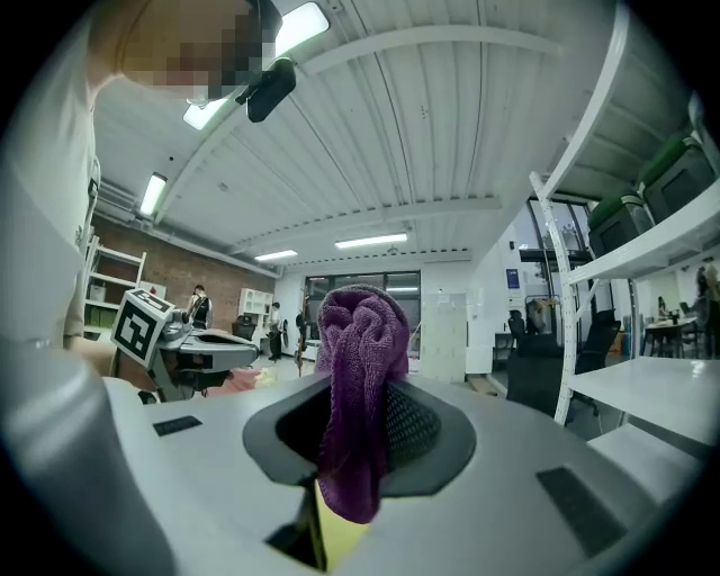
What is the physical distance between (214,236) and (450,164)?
15.782 feet

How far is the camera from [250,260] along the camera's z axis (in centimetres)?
423.8

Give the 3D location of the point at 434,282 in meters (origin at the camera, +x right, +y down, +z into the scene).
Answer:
(1.730, -0.122, 3.783)

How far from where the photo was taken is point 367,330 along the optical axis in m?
0.100

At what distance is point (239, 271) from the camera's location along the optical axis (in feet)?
13.888

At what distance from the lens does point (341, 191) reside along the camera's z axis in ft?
6.887

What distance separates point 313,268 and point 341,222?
8.768 ft

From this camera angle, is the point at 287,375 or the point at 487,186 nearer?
the point at 487,186

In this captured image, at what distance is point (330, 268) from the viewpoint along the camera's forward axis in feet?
15.884

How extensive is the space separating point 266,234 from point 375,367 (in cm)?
395.3

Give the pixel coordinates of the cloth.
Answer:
(360, 384)

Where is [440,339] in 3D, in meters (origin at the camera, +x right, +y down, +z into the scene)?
(1.585, 1.013, 3.129)

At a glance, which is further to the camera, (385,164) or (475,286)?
(475,286)

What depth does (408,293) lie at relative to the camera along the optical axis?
4.156 m

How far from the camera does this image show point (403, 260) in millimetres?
4155

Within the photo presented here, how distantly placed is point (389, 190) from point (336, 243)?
4.096 ft

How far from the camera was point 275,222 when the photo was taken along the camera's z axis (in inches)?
111.90

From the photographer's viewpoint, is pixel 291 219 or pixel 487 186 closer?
pixel 487 186
